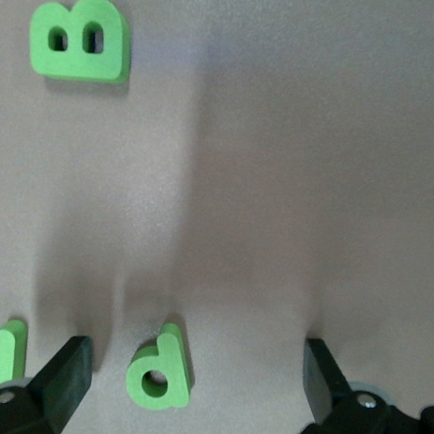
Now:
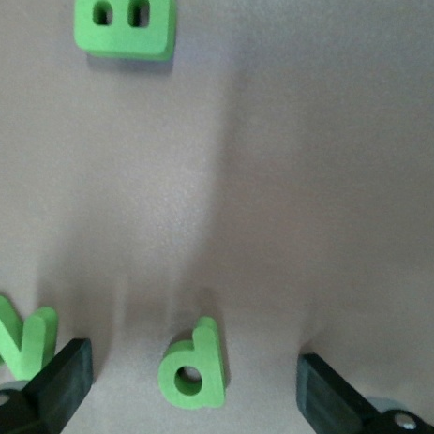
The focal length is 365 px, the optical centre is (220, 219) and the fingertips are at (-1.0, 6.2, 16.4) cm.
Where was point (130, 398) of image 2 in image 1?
[101, 403]
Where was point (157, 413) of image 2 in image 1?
[127, 415]
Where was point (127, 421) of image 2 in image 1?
[99, 423]
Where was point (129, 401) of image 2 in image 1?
[100, 405]
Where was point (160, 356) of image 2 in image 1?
[128, 362]
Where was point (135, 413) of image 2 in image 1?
[106, 416]
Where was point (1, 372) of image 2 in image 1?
out of view
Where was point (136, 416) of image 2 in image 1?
[107, 419]
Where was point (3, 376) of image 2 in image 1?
out of view
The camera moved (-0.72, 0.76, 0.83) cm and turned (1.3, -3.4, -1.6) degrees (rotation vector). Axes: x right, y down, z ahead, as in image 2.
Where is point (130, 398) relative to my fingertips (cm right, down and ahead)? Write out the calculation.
In image 1: (101, 403)
Lens distortion: small
Without the rotation = (101, 403) rotated by (-1.3, 3.4, 1.6) degrees = (118, 407)
Parallax in x = 118 − 130 = -12 px
Pixels from centre = 118 − 220 = -102 px
Depth = (focal length × move right − pixels from centre × move ahead) / parallax = (365 × (-0.72) − (-102) × 0.83) / (-12) = (-262.8 − (-84.66)) / (-12) = -178.14 / (-12) = 14.8 cm
Right of the camera = (x − centre x) × depth / focal length = (130 − 220) × 14.8 / 365 = -3.6 cm
Down from the camera = (y − centre y) × depth / focal length = (398 − 219) × 14.8 / 365 = 7.3 cm
Offset = (right, down, depth) − fingertips = (-3.6, 7.3, 14.8) − (-1.0, 6.2, 16.4) = (-2.6, 1.1, -1.6) cm
Would the fingertips close on that exact spot? maybe
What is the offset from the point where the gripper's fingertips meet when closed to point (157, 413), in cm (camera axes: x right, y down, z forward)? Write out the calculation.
In image 1: (127, 415)
Lens distortion: small
Without the rotation = (127, 415) rotated by (-1.3, 3.4, 1.6) degrees = (143, 421)
Parallax in x = 143 − 157 = -14 px
Pixels from centre = 143 − 220 = -77 px
Depth = (focal length × move right − pixels from centre × move ahead) / parallax = (365 × (-0.72) − (-77) × 0.83) / (-14) = (-262.8 − (-63.91)) / (-14) = -198.89 / (-14) = 14.2 cm
Right of the camera = (x − centre x) × depth / focal length = (157 − 220) × 14.2 / 365 = -2.5 cm
Down from the camera = (y − centre y) × depth / focal length = (413 − 219) × 14.2 / 365 = 7.5 cm
Offset = (right, down, depth) − fingertips = (-2.5, 7.5, 14.2) − (-1.0, 6.2, 16.4) = (-1.5, 1.3, -2.2) cm
Would the fingertips close on that exact spot? maybe
